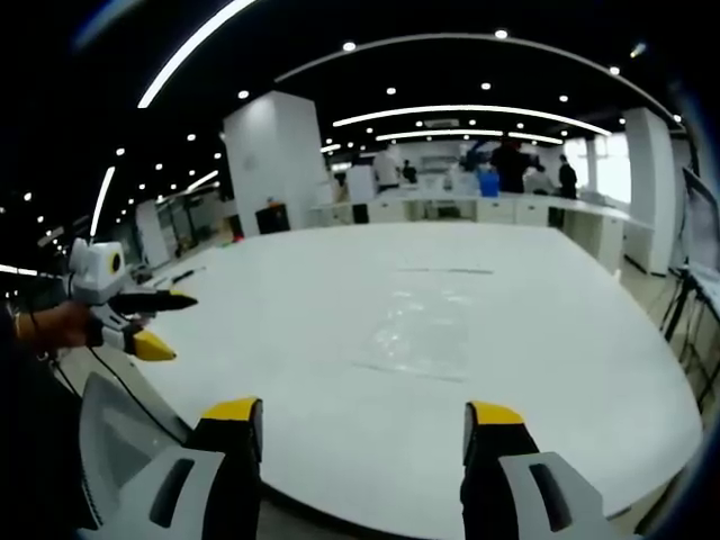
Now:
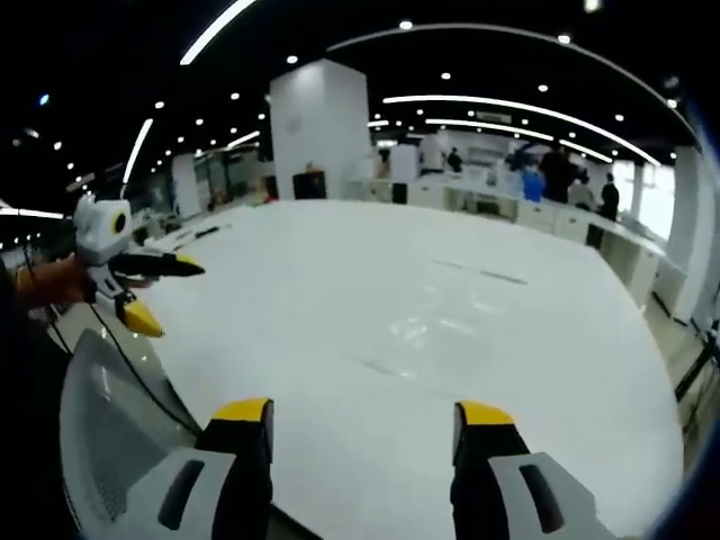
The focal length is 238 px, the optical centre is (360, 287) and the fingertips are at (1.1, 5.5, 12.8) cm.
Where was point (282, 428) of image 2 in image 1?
[273, 434]
